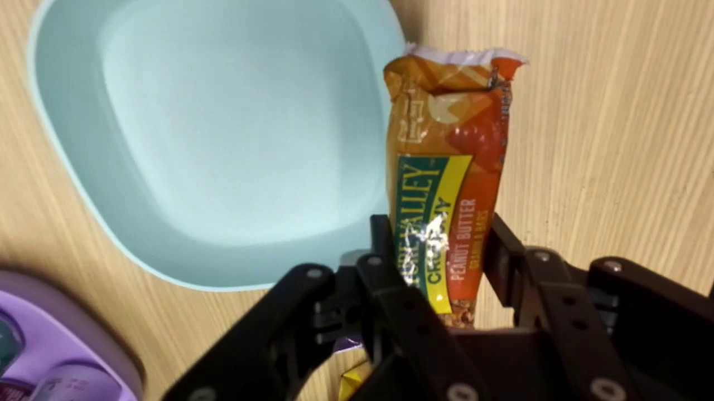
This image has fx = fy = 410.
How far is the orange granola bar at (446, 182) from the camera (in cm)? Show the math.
Physical span: about 3.8 cm
Endpoints: (387, 171), (497, 192)
Apparent span = sqrt((497 - 387)^2 + (192 - 171)^2) = 112 px
Depth = focal length * physical span / apparent span = 410 * 3.8 / 112 = 13.9 cm
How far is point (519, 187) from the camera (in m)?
0.265
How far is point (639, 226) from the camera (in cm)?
28.3
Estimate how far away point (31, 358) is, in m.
0.312
